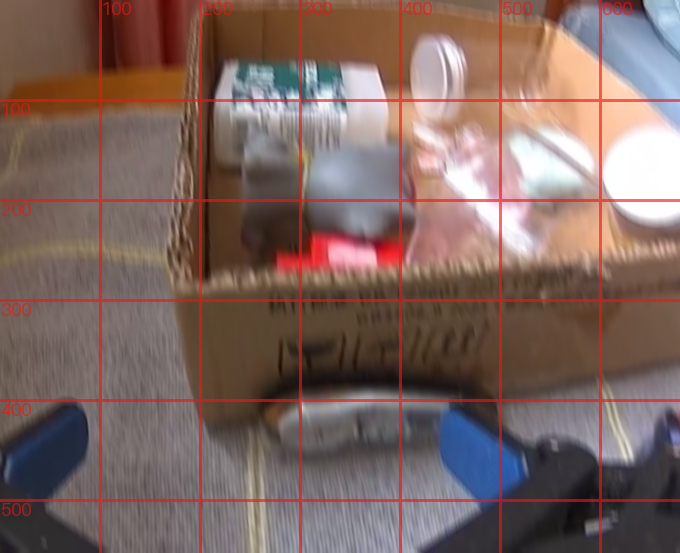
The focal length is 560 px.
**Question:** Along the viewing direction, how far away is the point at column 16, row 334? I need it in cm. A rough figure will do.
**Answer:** 21 cm.

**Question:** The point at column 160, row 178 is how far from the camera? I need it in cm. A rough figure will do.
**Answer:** 29 cm.

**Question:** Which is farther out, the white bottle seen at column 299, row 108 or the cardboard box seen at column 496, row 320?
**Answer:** The white bottle.

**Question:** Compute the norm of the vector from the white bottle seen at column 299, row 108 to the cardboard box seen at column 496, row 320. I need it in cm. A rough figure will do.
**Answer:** 14 cm.

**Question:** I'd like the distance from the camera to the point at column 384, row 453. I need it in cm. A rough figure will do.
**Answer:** 20 cm.

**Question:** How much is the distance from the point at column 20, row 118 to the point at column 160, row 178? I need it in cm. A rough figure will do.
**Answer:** 14 cm.

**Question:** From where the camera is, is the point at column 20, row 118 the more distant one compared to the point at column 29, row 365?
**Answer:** Yes.

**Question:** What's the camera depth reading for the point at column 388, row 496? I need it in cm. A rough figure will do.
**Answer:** 19 cm.

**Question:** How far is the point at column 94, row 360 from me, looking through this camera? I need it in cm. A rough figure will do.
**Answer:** 21 cm.

